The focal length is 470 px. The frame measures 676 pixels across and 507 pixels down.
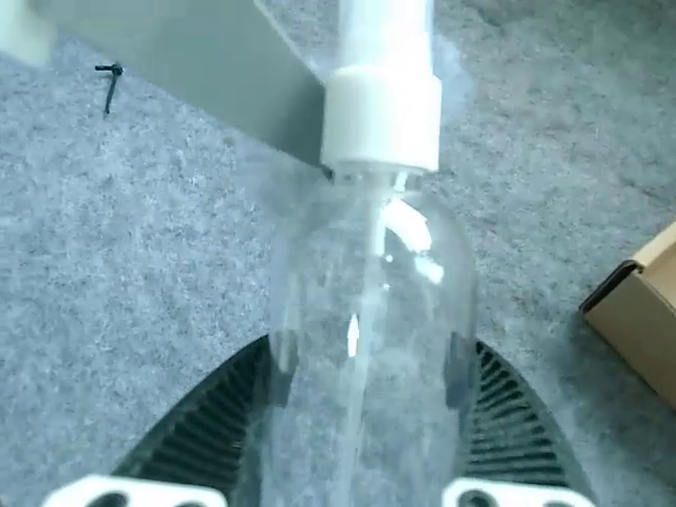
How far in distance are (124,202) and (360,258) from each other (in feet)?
0.501

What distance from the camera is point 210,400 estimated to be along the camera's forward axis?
0.119 meters

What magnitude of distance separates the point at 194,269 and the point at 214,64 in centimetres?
13.1

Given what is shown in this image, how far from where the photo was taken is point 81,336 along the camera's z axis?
18.8cm

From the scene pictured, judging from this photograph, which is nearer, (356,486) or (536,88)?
(356,486)

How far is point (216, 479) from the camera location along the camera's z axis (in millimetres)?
106

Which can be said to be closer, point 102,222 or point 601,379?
point 601,379

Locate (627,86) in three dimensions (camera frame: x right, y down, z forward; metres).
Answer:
(0.156, -0.094, 0.267)

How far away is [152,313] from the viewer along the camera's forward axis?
19.4cm

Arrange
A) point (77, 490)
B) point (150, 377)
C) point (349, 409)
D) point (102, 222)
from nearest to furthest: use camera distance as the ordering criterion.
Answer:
point (77, 490) < point (349, 409) < point (150, 377) < point (102, 222)

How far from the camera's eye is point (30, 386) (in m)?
0.178

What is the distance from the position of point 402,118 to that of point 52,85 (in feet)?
0.772

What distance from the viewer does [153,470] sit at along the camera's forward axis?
0.320 ft

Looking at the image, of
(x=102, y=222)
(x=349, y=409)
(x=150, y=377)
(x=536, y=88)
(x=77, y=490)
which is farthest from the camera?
(x=536, y=88)

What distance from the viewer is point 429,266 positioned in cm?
11.8

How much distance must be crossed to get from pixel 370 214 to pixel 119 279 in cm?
13.3

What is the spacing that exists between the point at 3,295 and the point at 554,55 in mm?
306

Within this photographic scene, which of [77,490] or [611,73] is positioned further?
[611,73]

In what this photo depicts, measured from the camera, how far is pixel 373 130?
11.8 cm

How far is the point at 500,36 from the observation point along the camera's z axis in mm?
288

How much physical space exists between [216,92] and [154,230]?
0.140 metres

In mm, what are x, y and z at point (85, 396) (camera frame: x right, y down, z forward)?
(-98, 53, 177)

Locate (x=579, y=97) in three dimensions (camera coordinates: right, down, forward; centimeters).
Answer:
(12.6, -8.5, 26.1)
